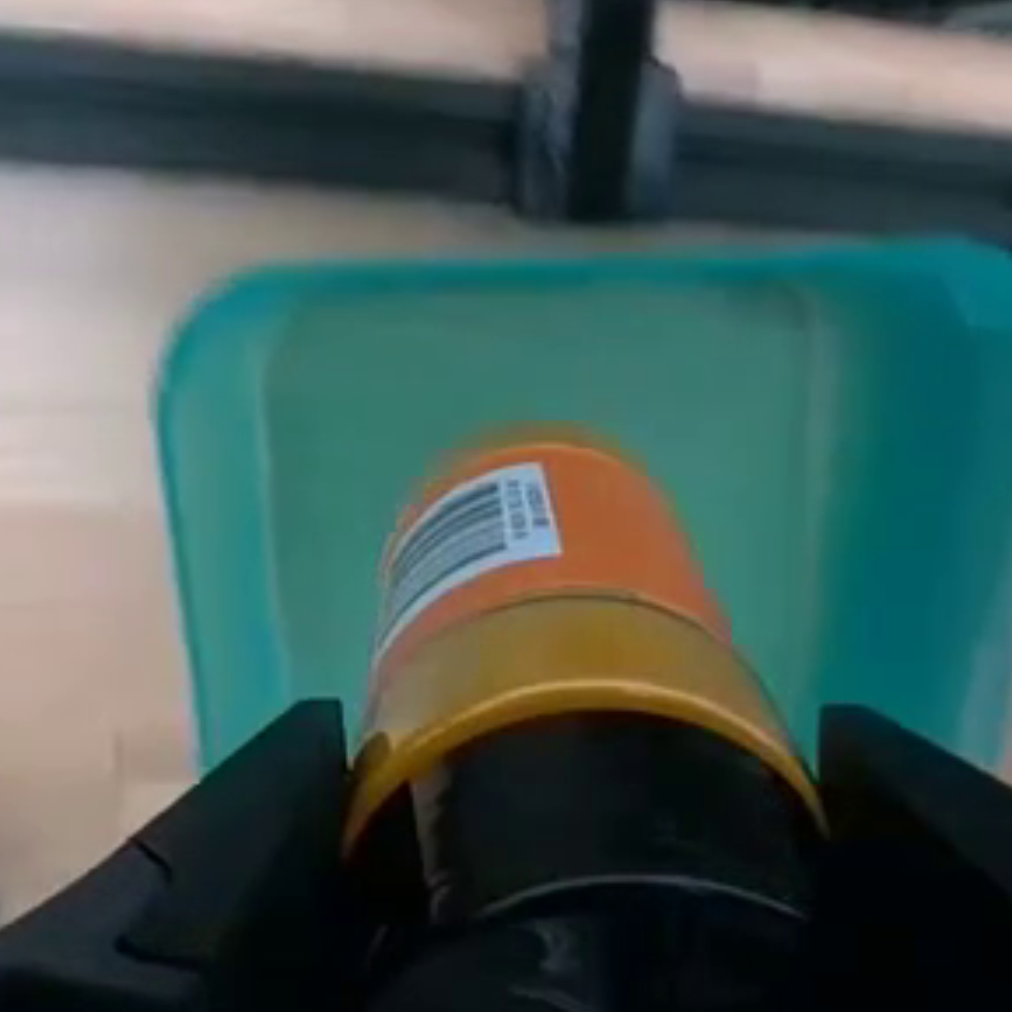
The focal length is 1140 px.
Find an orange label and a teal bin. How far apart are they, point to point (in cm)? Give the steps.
Orange label: pixel (537, 523), depth ≈ 11.4 cm
Teal bin: pixel (817, 383), depth ≈ 22.5 cm
Gap in the image plane ≈ 6.8 cm
Depth gap = 22.5 - 11.4 = 11.1 cm
Distance = √(gap in the image plane² + depth gap²) = √(6.8² + 11.1²) = 13.0 cm
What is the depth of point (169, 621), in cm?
22.5
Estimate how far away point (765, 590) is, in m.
0.239
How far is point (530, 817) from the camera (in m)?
0.076
